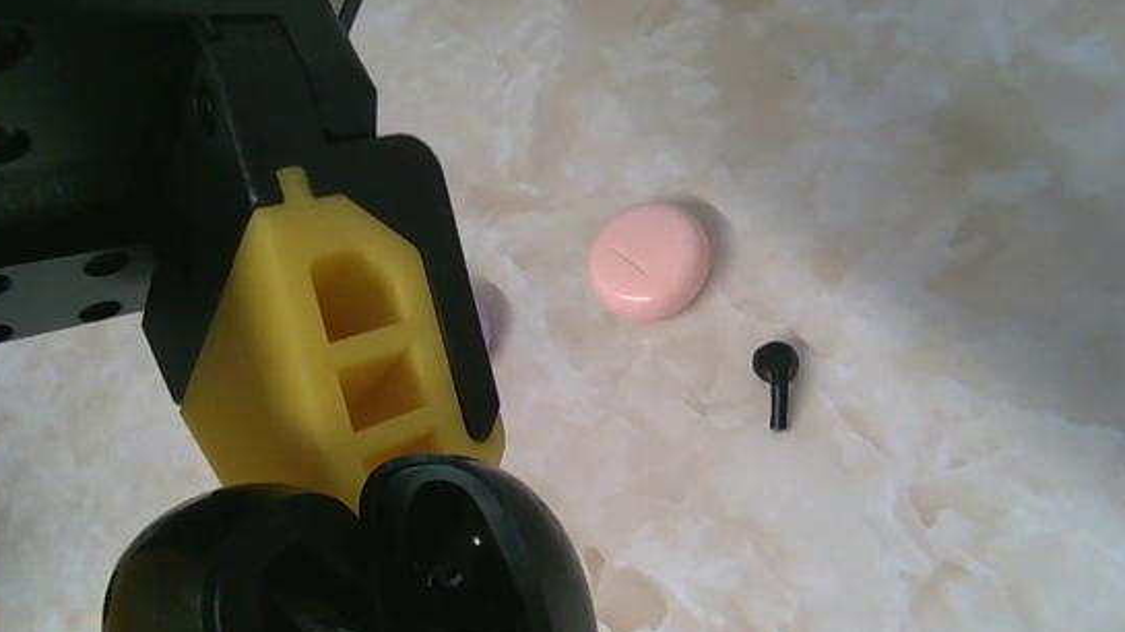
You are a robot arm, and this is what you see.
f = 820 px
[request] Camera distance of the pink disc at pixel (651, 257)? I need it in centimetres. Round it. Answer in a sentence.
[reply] The pink disc at pixel (651, 257) has a depth from the camera of 31 cm.
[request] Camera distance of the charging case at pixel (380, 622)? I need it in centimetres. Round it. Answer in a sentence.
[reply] The charging case at pixel (380, 622) has a depth from the camera of 9 cm.
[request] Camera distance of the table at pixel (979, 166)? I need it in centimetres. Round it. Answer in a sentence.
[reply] The table at pixel (979, 166) has a depth from the camera of 29 cm.
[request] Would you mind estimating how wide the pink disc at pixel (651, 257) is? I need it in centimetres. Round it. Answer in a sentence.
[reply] Edge to edge, the pink disc at pixel (651, 257) spans 5 cm.
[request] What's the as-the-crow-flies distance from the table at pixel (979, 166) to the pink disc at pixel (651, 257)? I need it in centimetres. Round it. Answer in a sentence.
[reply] The actual distance between the table at pixel (979, 166) and the pink disc at pixel (651, 257) is close to 12 cm.
